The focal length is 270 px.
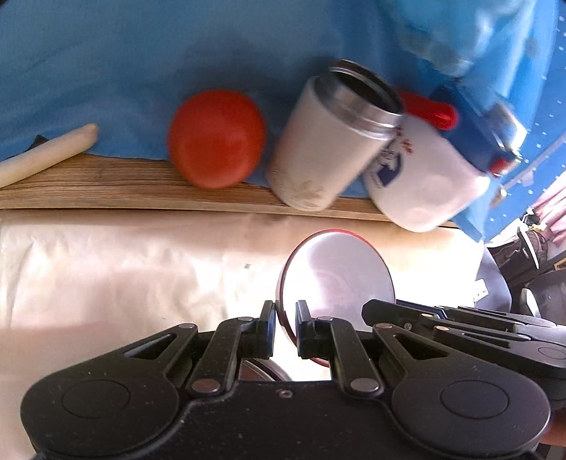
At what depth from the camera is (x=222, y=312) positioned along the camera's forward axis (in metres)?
0.215

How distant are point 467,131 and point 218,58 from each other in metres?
0.181

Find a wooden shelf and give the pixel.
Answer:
(102, 189)

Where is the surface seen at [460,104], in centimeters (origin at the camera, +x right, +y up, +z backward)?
(13.4, 9.7, -15.7)

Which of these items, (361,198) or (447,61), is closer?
(447,61)

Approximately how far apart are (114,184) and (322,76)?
0.525ft

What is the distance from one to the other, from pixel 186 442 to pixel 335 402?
0.112ft

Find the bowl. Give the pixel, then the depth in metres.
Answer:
(335, 274), 0.171 metres

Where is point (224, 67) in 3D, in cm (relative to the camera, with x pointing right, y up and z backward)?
(-3.8, 10.5, -15.0)

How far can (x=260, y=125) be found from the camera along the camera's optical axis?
0.173 m

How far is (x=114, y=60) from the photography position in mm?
134

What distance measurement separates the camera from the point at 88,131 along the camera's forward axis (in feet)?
0.517

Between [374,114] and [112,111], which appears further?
[112,111]

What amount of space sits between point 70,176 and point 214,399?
19.8 centimetres

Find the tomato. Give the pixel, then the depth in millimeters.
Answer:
(216, 139), 160 millimeters

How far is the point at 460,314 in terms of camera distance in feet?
0.493

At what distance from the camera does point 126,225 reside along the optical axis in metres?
0.212

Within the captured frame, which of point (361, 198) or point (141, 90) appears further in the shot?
point (361, 198)

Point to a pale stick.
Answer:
[44,158]

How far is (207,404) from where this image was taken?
0.051 metres

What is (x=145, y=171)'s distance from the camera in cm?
18.4
